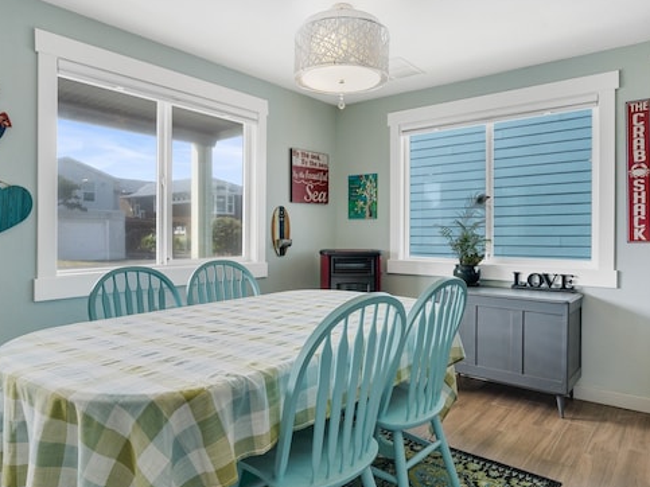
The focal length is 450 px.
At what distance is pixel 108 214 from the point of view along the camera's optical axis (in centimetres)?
281

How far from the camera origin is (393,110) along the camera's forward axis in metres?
4.06

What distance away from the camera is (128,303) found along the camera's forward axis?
7.41ft

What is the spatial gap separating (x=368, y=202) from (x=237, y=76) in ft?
5.28

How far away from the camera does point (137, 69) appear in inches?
111

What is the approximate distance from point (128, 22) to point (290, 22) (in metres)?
0.96

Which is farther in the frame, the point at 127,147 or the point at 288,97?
the point at 288,97

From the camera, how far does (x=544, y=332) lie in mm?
2953

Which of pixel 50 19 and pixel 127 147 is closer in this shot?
pixel 50 19

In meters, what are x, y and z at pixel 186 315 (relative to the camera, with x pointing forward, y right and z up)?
(2.01, -0.62, -0.32)

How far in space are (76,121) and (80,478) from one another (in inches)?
88.3

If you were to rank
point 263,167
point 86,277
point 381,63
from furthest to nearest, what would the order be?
1. point 263,167
2. point 86,277
3. point 381,63

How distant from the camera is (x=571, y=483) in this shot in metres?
2.16

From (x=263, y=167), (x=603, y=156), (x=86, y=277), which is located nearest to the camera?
(x=86, y=277)

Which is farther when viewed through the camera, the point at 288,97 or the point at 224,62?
the point at 288,97

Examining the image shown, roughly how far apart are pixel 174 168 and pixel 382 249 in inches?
77.6

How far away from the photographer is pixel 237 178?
12.0 feet

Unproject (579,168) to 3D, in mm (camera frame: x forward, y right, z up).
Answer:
(3306, 1826, 539)

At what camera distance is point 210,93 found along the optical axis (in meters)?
3.25

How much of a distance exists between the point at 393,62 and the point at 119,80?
1856 millimetres

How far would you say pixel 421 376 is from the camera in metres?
1.78

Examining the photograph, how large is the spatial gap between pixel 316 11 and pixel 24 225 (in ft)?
6.39

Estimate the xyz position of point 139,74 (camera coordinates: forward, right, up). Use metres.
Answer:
(2.82, -1.17, 1.07)
